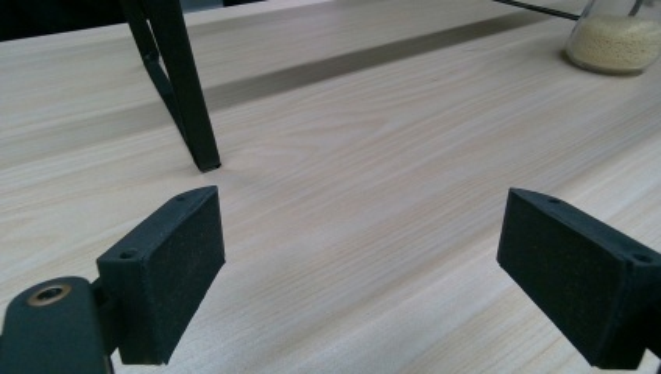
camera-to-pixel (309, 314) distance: 7 in
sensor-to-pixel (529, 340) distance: 6 in
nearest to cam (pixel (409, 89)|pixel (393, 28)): pixel (409, 89)
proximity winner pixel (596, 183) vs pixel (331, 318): pixel (331, 318)
